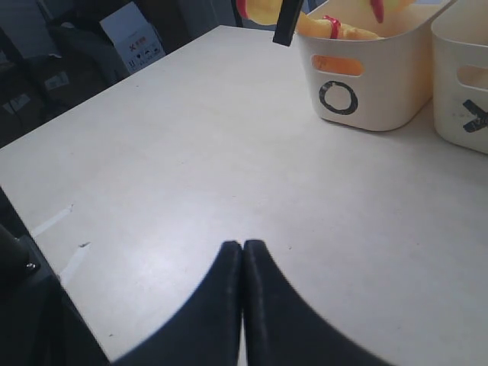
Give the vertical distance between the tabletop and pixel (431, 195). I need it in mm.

0

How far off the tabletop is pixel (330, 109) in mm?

26

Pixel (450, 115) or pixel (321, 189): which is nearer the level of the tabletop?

pixel (321, 189)

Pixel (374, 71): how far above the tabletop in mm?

103

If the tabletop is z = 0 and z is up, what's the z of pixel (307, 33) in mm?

148

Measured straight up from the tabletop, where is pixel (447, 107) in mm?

57

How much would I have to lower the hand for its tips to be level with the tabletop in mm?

242

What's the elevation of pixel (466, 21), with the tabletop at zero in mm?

118

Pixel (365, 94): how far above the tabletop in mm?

66

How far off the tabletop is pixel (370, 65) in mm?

111

